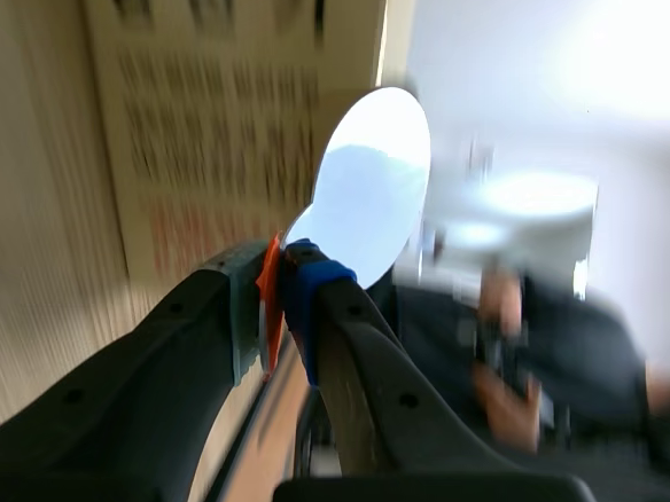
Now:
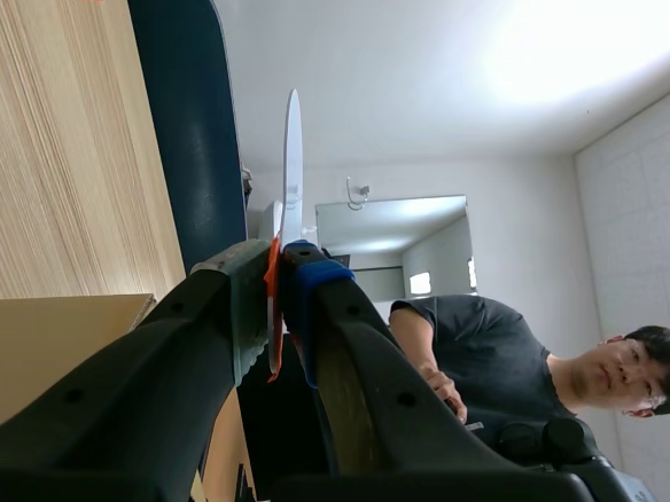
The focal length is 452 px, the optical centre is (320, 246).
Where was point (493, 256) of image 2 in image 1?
[614, 257]
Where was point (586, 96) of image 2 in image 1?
out of view
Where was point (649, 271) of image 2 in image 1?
out of view
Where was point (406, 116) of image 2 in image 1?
[560, 80]
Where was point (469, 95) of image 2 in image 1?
[643, 67]
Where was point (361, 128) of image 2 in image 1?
[506, 86]
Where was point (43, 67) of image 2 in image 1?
out of view
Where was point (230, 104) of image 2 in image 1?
out of view
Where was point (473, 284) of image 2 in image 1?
[581, 281]
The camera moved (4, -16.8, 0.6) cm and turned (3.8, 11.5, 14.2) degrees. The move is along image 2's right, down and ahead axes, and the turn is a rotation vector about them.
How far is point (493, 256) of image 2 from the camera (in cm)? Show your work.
Match in image 1: (614, 257)
Lens distortion: small
Corrected for the turn = (614, 257) rotated by (-3.8, -11.5, -14.2) degrees = (497, 229)
Disparity in y = 229 - 256 = -27 px
Pixels from centre = 229 - 246 = -17 px
Depth = (focal length × move down - pixels from centre × move ahead) / disparity = (452 × (-16.8) - (-17) × 0.6) / (-27) = (-7593.6 - (-10.2)) / (-27) = -7583.4 / (-27) = 280.9 cm
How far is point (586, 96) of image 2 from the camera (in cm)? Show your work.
Match in image 1: out of view, so can't triangulate
Depth ≈ 216.6 cm
